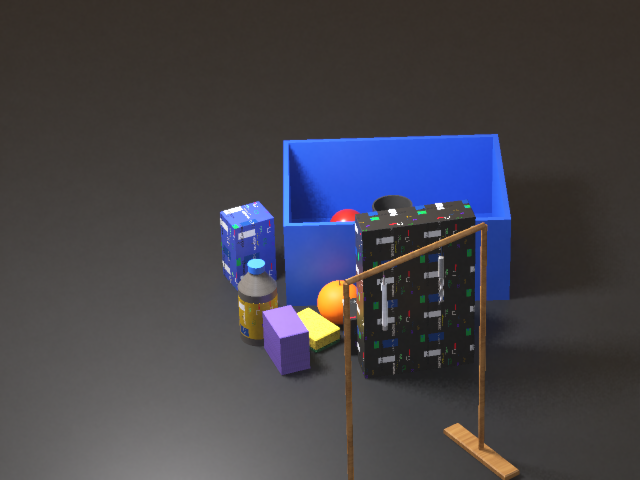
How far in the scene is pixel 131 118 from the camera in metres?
4.803

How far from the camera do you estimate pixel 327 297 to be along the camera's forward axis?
13.520ft

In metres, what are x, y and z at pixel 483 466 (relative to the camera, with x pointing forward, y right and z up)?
(3.807, 0.265, -0.368)

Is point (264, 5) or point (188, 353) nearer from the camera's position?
point (188, 353)

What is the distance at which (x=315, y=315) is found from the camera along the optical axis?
13.559 ft

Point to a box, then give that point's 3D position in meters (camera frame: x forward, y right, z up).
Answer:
(247, 240), at (4.208, -0.130, -0.001)

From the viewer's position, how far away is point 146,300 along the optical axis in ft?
13.908

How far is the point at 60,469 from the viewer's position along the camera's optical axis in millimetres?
3830

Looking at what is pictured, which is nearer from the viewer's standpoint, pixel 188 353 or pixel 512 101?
pixel 188 353

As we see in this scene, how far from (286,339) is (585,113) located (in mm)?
1067

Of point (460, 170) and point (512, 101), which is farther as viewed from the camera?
point (512, 101)

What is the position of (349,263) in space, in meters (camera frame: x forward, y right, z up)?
(4.164, 0.052, -0.042)

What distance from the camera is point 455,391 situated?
398.2 centimetres

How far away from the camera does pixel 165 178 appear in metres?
4.598

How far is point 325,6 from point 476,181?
36.70 inches

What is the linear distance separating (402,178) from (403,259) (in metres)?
0.906

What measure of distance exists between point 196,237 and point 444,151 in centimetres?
49.3

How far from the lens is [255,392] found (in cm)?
399.4
